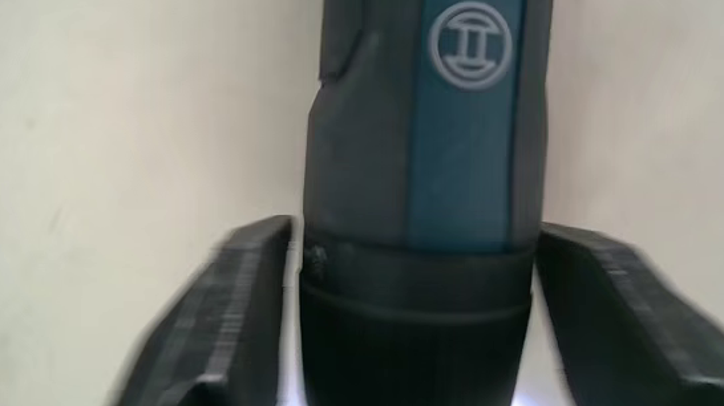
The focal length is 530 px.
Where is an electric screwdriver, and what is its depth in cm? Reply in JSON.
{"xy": [424, 174], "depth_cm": 7.3}
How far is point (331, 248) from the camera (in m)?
0.081
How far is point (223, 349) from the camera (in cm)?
6.1
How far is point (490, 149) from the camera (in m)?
0.075
